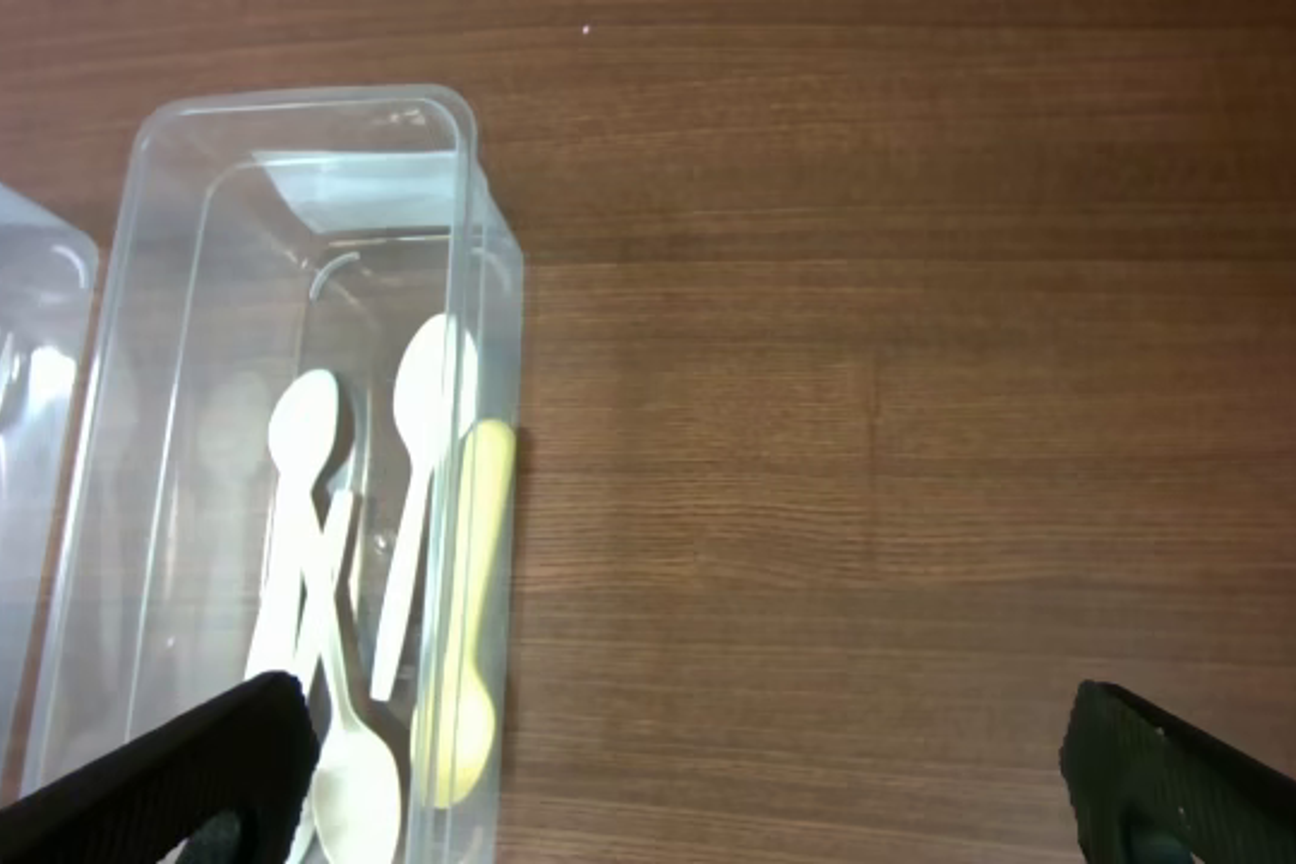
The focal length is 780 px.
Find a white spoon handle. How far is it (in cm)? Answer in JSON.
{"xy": [397, 584], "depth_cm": 34.1}
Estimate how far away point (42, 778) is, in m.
0.25
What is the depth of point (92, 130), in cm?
41.1
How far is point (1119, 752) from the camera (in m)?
0.08
